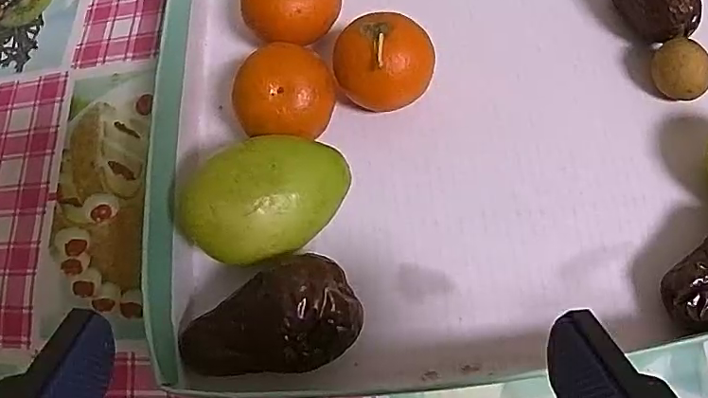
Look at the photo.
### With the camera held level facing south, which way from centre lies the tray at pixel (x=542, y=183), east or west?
west

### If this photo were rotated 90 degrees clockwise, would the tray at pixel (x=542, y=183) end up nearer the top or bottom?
bottom

